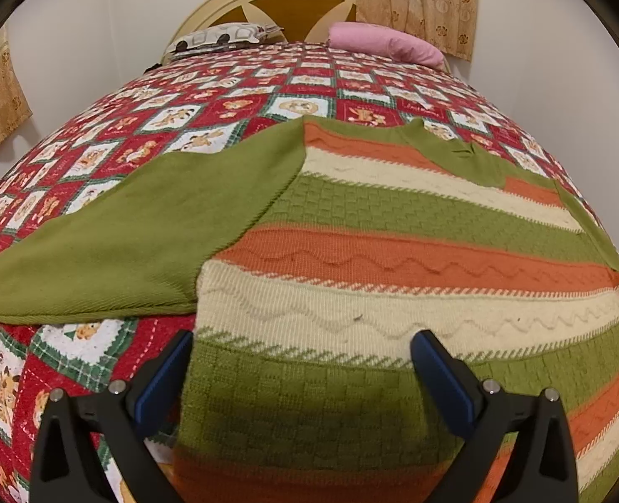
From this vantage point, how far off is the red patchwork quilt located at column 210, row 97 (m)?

0.342 metres

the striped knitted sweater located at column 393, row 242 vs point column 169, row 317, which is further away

the striped knitted sweater located at column 393, row 242

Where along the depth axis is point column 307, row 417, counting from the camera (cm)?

7.5 centimetres

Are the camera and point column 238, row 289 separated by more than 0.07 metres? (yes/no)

yes

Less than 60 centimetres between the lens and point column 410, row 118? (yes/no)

yes

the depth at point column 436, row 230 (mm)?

144 millimetres

